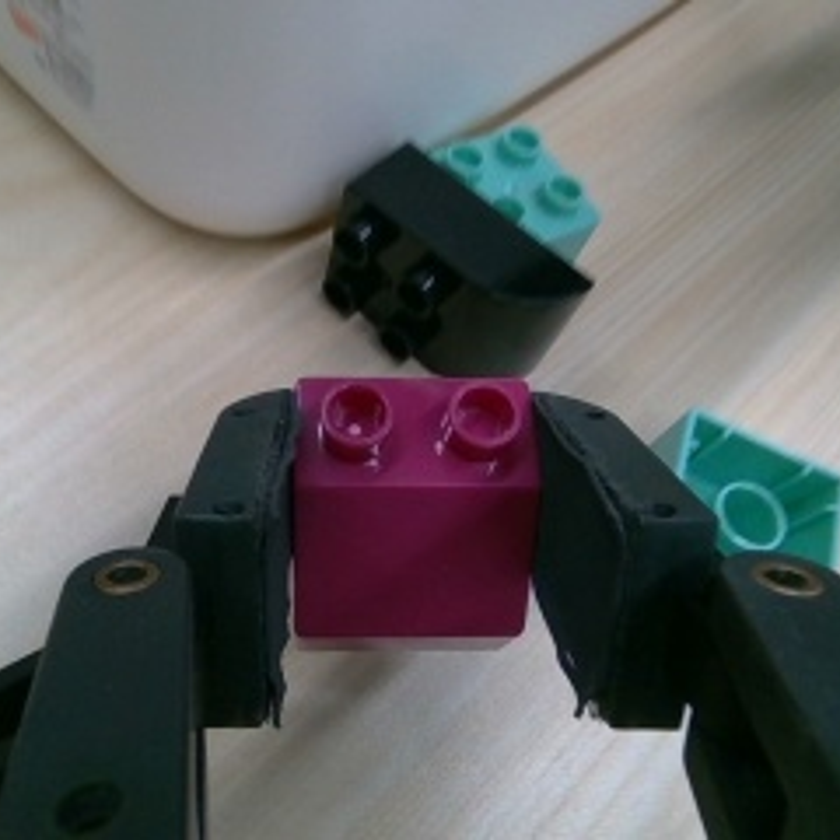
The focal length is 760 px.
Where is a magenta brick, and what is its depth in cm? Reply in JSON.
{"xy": [411, 523], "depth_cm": 9.3}
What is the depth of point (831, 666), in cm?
5.7
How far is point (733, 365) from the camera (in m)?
0.18
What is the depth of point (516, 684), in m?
0.14
